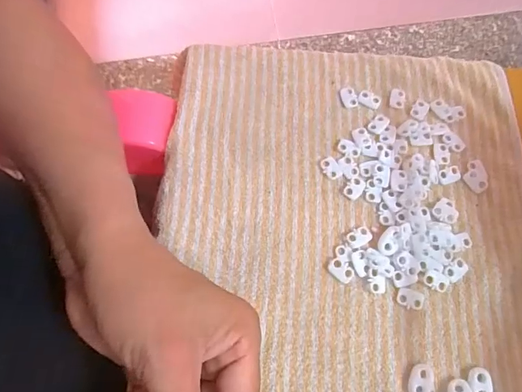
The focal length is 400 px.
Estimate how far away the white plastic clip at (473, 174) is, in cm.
31.3
